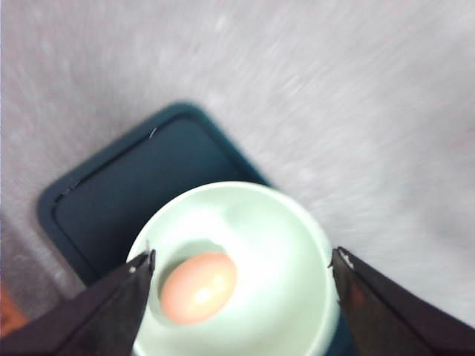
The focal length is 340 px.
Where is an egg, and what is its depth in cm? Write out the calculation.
Position in the image: (200, 285)
Endpoints: (177, 266), (220, 309)
Size in the image = √((220 − 177)² + (309 − 266)²) = 61 px
True size ≈ 4.3 cm
Distance from the camera = focal length × true size / size in the image = 340 × 4.3 / 61 = 24.0 cm
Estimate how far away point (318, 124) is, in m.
0.329
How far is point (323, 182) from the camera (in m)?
0.311
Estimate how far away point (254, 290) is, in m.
0.270
